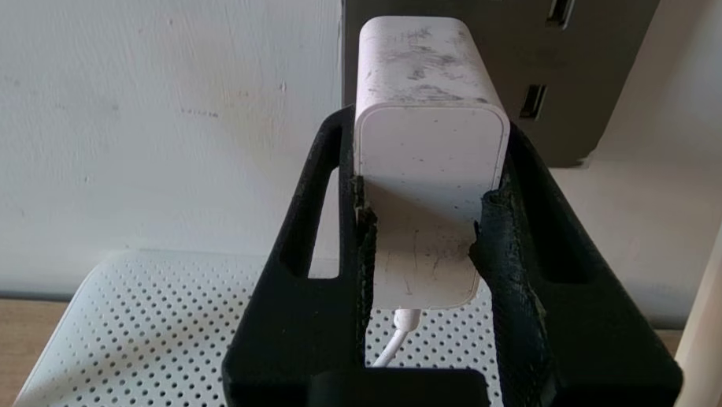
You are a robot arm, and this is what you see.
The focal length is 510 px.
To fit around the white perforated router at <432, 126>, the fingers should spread 29 millimeters.
